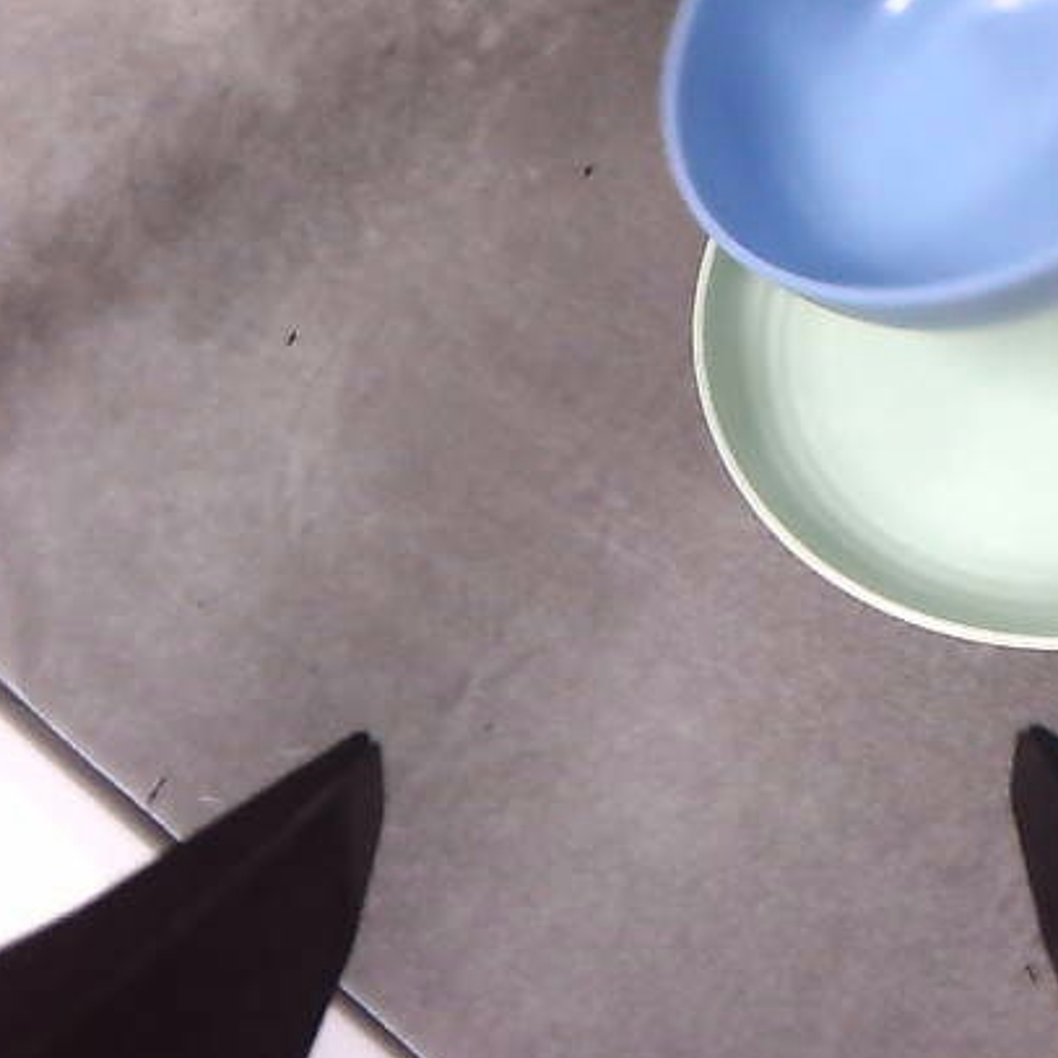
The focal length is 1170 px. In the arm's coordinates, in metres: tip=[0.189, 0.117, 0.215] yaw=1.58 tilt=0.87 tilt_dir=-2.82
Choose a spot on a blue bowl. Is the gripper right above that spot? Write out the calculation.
Blue bowl: at (950, 100)
Where the gripper would land: (961, 926)
Gap right in the image ≈ 0.026 m
Gap up in the image ≈ 0.173 m
Image right, in the arm's axes = (cos(yaw), sin(yaw)) = (cos(1.58), sin(1.58)) = (-0.009, 1.000)
Image up, in the arm's axes = (-sin(yaw), cos(yaw)) = (-1.000, -0.009)
Move = gap right × image right + gap up × image up = 0.026 × (-0.009, 1.000) + 0.173 × (-1.000, -0.009) = (-0.173, 0.024) m
New position = tip + move = (0.189, 0.117) + (-0.173, 0.024) = (0.016, 0.141) m
Distance to move = √((-0.173)² + 0.024²) = 0.175 m
Lined up (within 0.02 m)? 0.175 ≥ 0.02, so no
